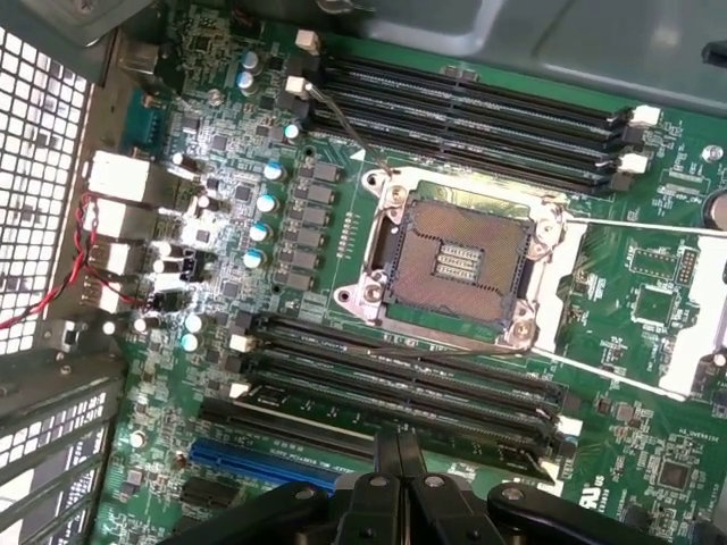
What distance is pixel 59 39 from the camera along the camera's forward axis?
0.157 m

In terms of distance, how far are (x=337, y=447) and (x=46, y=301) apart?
0.458 ft

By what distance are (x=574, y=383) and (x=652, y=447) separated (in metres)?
0.047

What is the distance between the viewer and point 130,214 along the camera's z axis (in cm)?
19.3

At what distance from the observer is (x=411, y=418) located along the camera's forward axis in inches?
8.29

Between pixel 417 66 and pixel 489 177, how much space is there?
2.41 inches

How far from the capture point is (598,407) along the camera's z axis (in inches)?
8.13

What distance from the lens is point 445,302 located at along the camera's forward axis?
0.681 feet

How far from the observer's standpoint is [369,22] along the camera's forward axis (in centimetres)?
20.0

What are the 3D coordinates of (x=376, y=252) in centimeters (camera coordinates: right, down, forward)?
(0.7, -1.2, 21.0)

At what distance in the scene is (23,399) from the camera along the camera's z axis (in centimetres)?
16.2

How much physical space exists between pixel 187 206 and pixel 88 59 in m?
0.070

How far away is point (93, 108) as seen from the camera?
182 mm

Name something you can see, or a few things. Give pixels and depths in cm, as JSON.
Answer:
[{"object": "CPU socket", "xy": [454, 265], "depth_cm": 20.8}]

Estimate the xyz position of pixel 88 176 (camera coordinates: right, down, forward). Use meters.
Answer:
(-0.115, -0.043, 0.186)

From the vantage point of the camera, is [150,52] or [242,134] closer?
[150,52]
